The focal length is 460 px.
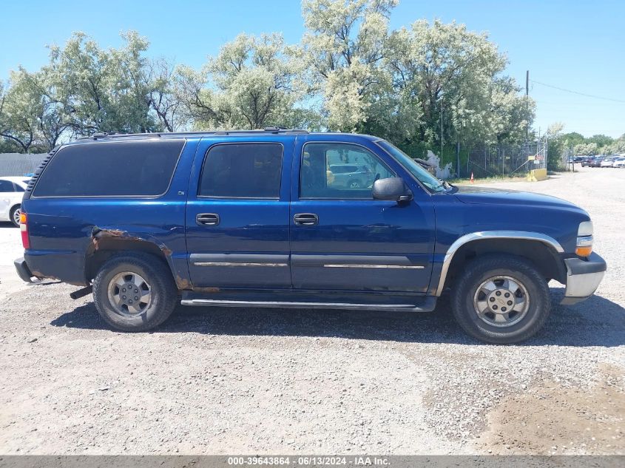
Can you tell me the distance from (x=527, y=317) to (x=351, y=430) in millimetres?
2200

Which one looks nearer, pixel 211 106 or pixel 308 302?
pixel 308 302

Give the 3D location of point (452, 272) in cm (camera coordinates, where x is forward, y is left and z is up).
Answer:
(463, -140, -39)

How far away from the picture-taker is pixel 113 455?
2891 millimetres

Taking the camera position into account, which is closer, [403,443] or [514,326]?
[403,443]

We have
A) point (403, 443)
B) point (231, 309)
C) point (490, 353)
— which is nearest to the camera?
point (403, 443)

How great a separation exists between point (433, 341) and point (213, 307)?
267cm

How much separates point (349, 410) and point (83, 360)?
8.44ft

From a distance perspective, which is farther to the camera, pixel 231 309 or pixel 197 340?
pixel 231 309

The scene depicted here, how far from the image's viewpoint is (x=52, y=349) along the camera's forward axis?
4.55 meters

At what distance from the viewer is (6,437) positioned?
3.12 m

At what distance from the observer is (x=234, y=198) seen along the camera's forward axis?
461 centimetres

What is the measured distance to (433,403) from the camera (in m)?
3.39

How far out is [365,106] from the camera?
3266cm

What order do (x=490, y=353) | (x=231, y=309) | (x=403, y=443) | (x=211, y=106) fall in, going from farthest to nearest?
(x=211, y=106)
(x=231, y=309)
(x=490, y=353)
(x=403, y=443)

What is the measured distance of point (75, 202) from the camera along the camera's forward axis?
4.82 m

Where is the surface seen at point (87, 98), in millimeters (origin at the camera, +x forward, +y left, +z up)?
(34688, 16923, 10187)

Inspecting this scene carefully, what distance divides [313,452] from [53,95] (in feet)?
131

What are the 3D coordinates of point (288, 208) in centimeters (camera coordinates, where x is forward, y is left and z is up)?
(446, 24, 25)

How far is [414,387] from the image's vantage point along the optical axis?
3619 mm

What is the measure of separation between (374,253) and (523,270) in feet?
4.50

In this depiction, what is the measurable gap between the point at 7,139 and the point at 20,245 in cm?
3465

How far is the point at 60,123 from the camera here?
36281mm
